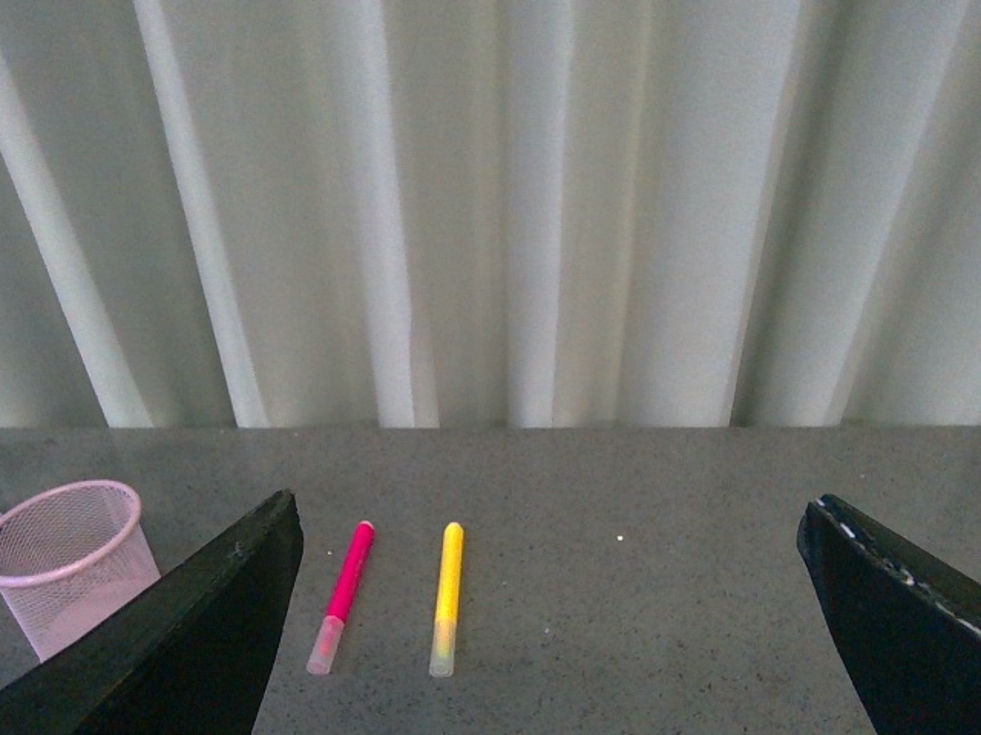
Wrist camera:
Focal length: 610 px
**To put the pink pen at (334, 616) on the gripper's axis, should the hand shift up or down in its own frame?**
Down

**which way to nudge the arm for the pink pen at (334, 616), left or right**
Left

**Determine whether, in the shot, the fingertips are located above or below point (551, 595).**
Above

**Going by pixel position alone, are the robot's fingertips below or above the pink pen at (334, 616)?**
Above

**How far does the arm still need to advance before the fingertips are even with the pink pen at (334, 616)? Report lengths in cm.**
Around 20.8cm

